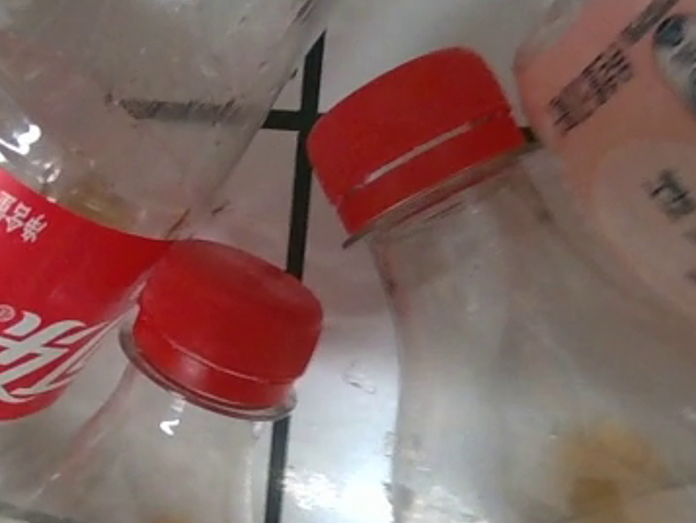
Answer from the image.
The distance between the lens and the red cap @ column 225, row 321 is 11.7 centimeters.
Point column 16, row 272 and the red cap @ column 225, row 321 sit about 3.3 centimeters from each other.
Of the pair point column 244, row 354 and point column 322, row 504, the one farther out is point column 322, row 504.
Point column 16, row 272 appears at a camera distance of 11.4 centimeters.
The z-distance from the camera to point column 377, row 172 is 11.0 centimeters.
From the viewpoint of this photo, point column 613, row 406 is 14.5 centimeters away.
Along the camera's viewing axis, point column 654, row 104 is 8.6 centimeters out.
